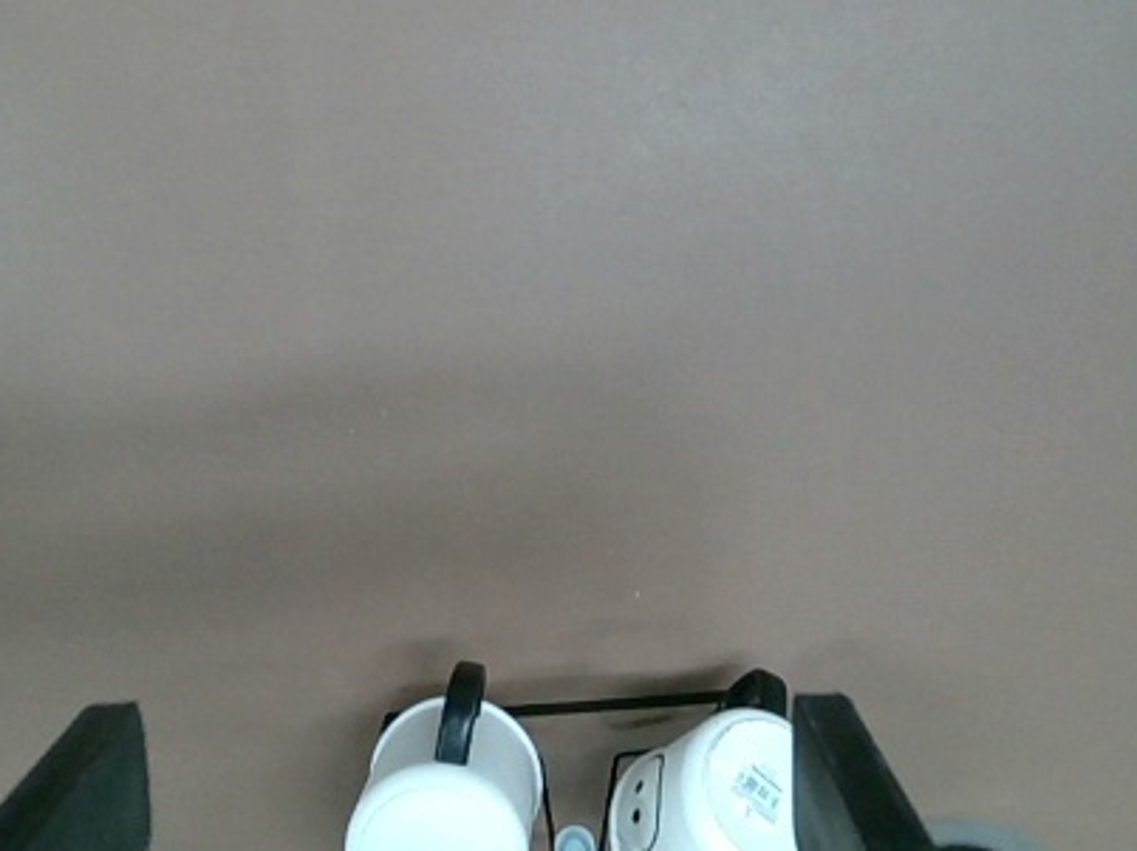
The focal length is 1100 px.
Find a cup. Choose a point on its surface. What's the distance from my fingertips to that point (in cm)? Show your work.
Where the fingertips would meet: pixel (472, 716), depth ~ 16.4 cm
Cup: pixel (445, 810), depth ~ 50.6 cm
Forward = object depth - fingertip depth = 50.6 - 16.4 = 34.2 cm
Right of the fingertips ~ -3.5 cm
Down from the fingertips ~ 16.9 cm
Straight-line distance = sqrt(forward**2 + right**2 + down**2) = sqrt(34.2**2 + (-3.5)**2 + 16.9**2) = 38.3 cm
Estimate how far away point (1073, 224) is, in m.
0.63
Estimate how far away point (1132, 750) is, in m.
0.66
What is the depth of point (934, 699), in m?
0.66
